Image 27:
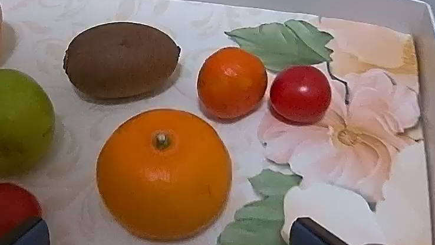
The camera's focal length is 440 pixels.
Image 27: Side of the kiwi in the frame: left.
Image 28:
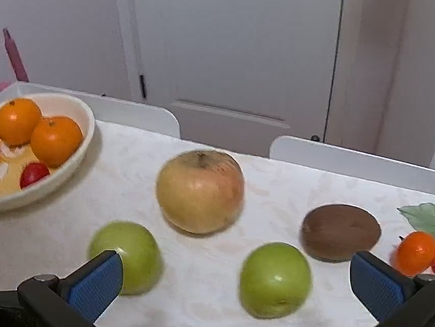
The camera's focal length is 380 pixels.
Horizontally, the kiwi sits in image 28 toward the right.
